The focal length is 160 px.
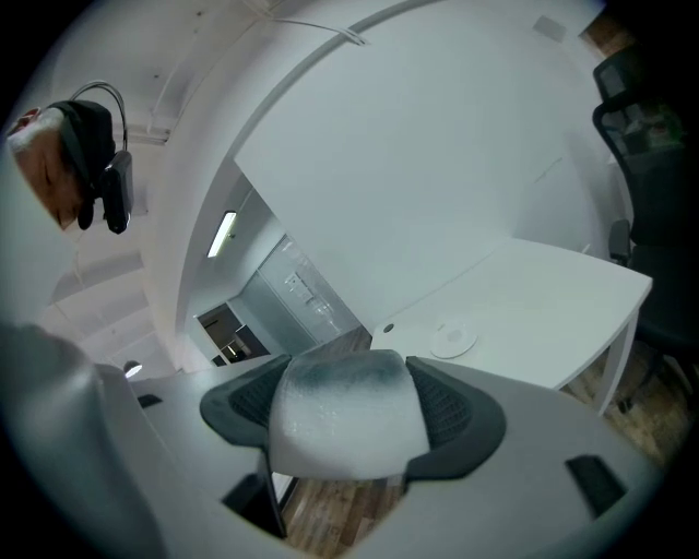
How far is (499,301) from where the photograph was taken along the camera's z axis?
398 mm

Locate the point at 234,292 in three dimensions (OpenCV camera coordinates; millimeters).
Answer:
(-3501, 431, 4490)

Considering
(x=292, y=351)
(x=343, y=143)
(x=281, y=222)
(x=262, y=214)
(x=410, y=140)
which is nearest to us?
(x=410, y=140)

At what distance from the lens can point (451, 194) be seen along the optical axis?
23.68 inches

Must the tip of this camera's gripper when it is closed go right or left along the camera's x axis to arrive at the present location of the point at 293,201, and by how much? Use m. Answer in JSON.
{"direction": "left", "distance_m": 0.288}

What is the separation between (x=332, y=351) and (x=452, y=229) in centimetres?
364.4

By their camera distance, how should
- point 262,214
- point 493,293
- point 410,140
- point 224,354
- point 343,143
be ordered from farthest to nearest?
point 224,354 → point 262,214 → point 343,143 → point 410,140 → point 493,293

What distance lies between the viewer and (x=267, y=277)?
13.529 ft

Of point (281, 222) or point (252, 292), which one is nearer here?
point (281, 222)

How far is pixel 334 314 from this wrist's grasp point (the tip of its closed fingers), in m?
3.913

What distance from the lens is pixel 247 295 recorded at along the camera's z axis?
463.3 cm

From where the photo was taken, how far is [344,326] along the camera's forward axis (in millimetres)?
3964

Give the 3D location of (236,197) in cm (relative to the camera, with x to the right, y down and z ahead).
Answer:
(-201.5, -147.1, 247.3)

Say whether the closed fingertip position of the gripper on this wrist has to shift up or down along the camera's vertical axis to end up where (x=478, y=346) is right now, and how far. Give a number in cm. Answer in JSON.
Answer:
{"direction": "down", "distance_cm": 12.6}

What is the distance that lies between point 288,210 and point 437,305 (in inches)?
34.87

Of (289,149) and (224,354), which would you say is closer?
(289,149)

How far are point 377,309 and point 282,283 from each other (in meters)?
3.653

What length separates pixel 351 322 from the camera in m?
3.860

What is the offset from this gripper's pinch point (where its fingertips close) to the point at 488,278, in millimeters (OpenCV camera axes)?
(548, -50, 412)

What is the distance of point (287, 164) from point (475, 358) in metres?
1.131

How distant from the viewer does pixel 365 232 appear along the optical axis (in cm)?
76.7

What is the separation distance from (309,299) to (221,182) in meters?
3.255

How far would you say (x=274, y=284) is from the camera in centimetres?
412.7

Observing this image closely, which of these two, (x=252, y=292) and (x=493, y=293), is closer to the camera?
(x=493, y=293)

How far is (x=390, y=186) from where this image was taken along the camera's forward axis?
2.190 feet

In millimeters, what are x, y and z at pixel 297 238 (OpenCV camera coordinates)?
(-280, -221, 884)

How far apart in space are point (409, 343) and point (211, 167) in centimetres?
165.8
